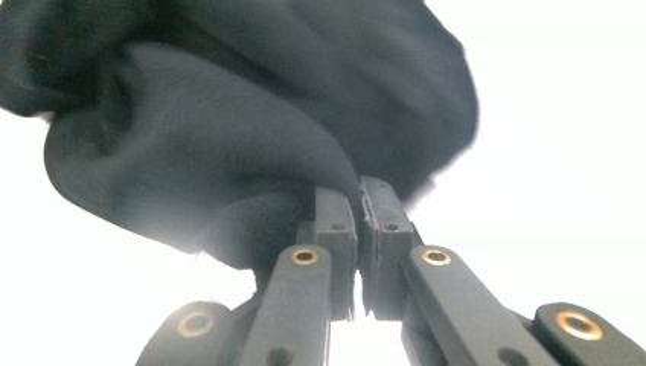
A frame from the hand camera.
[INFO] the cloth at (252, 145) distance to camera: 0.10 meters.
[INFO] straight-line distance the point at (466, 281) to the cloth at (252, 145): 0.07 meters.
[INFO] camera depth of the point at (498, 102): 0.22 meters.
